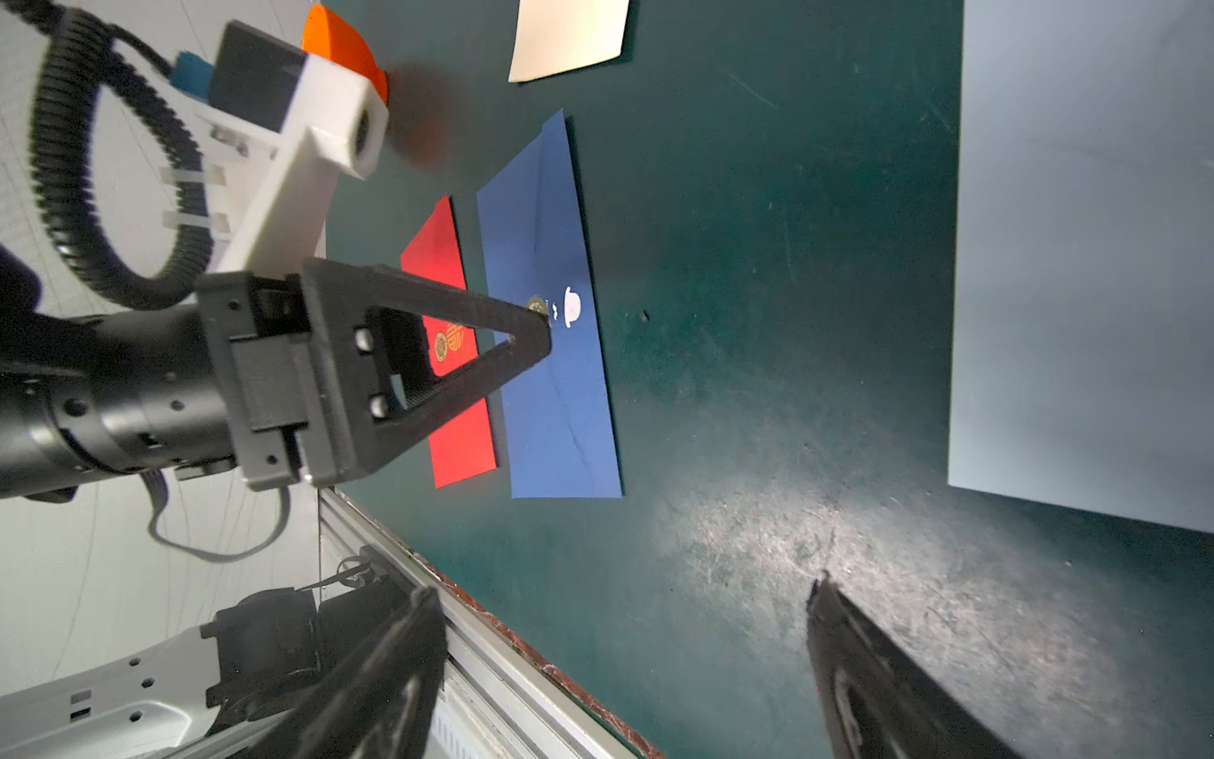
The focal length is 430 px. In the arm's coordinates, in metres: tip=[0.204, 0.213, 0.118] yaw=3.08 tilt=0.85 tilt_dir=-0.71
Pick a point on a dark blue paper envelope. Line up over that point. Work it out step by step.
Dark blue paper envelope: pixel (537, 267)
Spot straight below the gripper: (797, 507)
Error right in the image ≈ -0.167 m
Error up in the image ≈ 0.117 m
Image right, in the arm's axes = (cos(yaw), sin(yaw)) = (cos(3.08), sin(3.08)) = (-0.998, 0.062)
Image up, in the arm's axes = (-sin(yaw), cos(yaw)) = (-0.062, -0.998)
Move = error right × image right + error up × image up = -0.167 × (-0.998, 0.062) + 0.117 × (-0.062, -0.998) = (0.159, -0.127) m
Goal = tip + move = (0.204, 0.213) + (0.159, -0.127) = (0.363, 0.086) m
Length of the move = √(0.159² + (-0.127)²) = 0.203 m
Lined up to begin with (within 0.02 m)? 0.203 ≥ 0.02, so no
